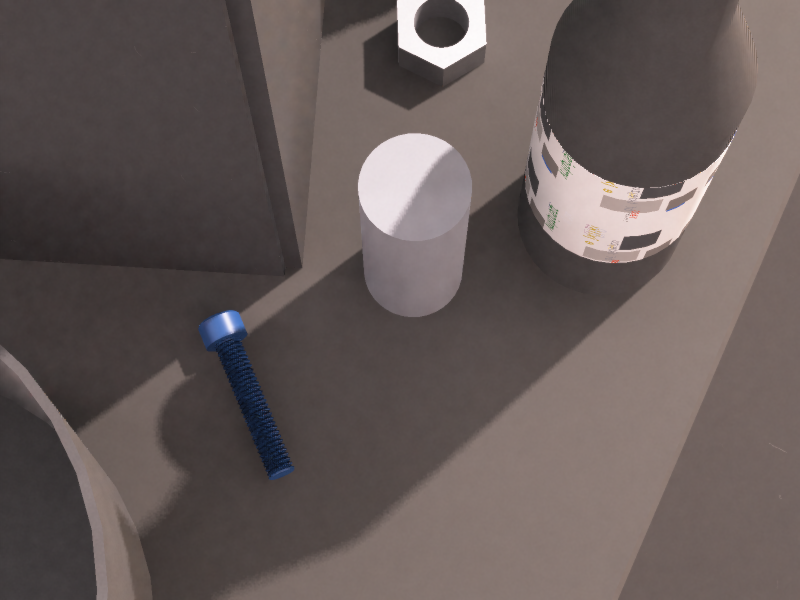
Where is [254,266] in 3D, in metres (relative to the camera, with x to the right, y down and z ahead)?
(-0.052, -0.012, 0.603)

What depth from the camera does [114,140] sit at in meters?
0.490

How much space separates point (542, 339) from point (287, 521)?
111 mm

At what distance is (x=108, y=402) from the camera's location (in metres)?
0.600

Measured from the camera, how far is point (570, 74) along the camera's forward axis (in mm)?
474

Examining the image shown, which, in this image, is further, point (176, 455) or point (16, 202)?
point (176, 455)

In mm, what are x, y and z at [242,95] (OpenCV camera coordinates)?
(-42, -54, 451)

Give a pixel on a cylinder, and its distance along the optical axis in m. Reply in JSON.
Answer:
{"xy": [414, 223], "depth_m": 0.524}

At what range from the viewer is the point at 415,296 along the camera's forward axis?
58.3 cm

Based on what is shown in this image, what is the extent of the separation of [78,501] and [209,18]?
0.775 feet

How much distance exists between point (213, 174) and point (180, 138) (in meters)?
0.030

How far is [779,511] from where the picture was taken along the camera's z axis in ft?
4.658

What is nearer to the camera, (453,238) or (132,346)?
(453,238)

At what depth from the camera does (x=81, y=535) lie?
0.583 metres

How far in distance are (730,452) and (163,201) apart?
97.5 cm

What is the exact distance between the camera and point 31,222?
1.871 feet

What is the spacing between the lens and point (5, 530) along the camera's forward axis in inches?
22.98

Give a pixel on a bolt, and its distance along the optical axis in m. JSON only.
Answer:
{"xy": [246, 389], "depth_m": 0.589}

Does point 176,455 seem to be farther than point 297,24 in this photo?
Yes
